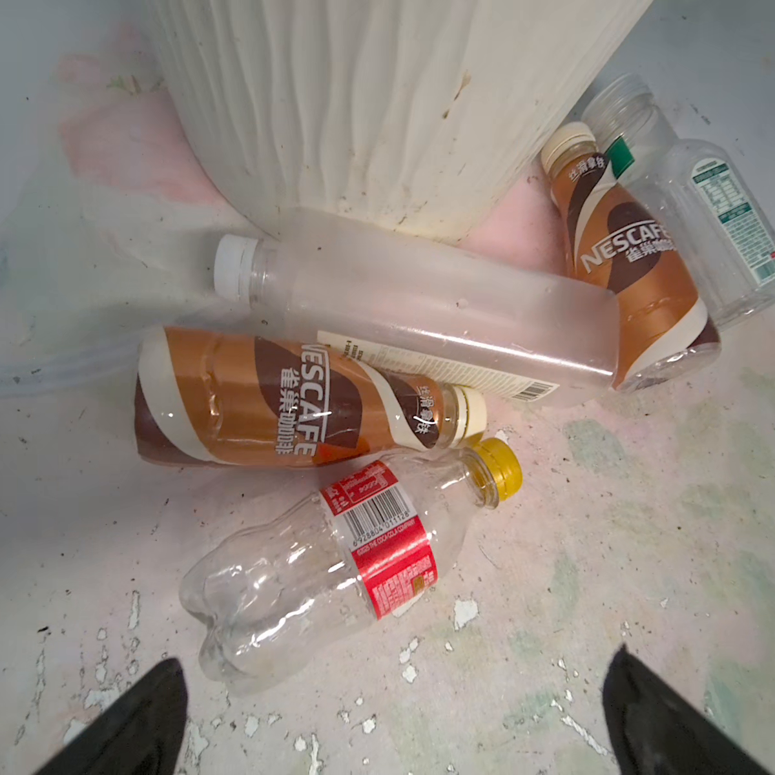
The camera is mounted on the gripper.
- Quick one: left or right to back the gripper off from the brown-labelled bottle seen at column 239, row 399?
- Right.
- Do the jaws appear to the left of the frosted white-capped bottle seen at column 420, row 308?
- Yes.
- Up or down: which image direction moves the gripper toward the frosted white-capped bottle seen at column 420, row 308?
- Up.
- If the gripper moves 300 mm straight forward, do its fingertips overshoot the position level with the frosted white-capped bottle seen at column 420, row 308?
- Yes.
